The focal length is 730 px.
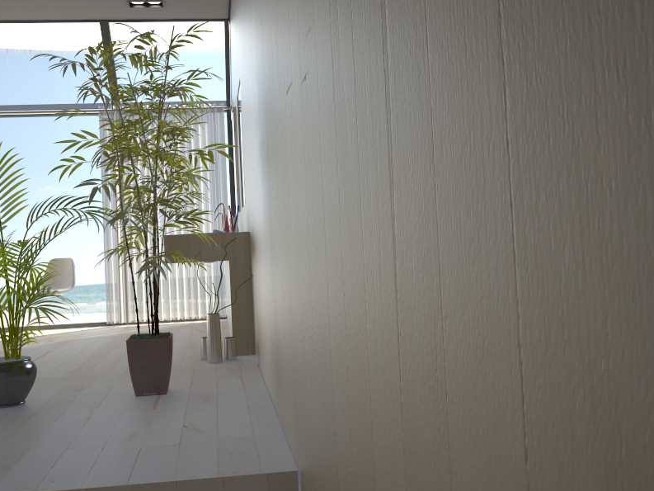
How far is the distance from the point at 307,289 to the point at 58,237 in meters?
16.1

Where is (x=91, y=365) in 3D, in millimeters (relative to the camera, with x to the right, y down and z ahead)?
(-1433, 731, 4415)

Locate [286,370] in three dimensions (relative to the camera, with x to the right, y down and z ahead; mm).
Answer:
(-135, 413, 2433)

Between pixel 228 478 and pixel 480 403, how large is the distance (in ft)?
5.39

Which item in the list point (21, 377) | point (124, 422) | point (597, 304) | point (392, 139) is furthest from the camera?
point (21, 377)

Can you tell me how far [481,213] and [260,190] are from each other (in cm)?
281

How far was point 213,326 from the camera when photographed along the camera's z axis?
4.30 m

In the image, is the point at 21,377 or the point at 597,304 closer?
the point at 597,304

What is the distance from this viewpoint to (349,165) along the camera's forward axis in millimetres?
1164

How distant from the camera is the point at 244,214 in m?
5.20

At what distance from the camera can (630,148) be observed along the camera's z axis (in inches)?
15.2

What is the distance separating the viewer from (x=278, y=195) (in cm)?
245

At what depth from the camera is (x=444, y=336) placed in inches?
28.2

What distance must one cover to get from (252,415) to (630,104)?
8.73 feet

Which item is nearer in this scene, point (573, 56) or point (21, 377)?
point (573, 56)

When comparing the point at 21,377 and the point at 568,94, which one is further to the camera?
the point at 21,377

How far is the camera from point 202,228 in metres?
6.98

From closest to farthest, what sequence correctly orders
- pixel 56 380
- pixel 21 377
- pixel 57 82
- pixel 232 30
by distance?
pixel 21 377
pixel 56 380
pixel 232 30
pixel 57 82

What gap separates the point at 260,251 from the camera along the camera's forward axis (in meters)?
3.57

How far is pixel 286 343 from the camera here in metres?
2.39

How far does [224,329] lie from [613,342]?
19.4 ft

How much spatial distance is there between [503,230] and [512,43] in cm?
14

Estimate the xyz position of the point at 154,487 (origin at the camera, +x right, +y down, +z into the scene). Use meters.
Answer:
(-0.49, 0.69, 2.09)
